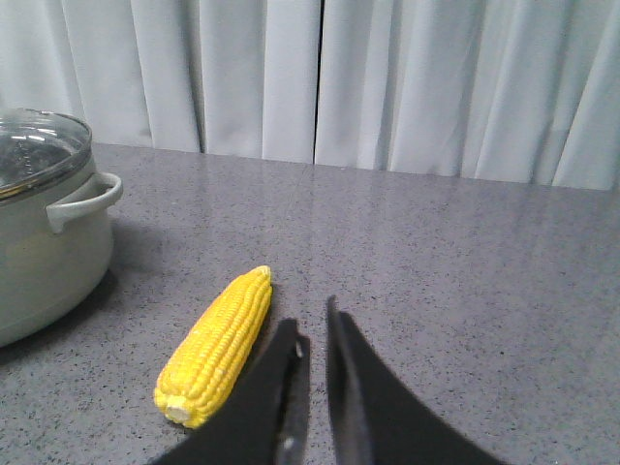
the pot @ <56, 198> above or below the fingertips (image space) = Above.
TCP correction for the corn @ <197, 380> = 8 cm left / 15 cm down.
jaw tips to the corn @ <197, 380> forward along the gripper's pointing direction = 17 cm.
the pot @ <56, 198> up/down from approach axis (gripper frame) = 4 cm down.
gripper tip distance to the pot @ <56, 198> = 33 cm.
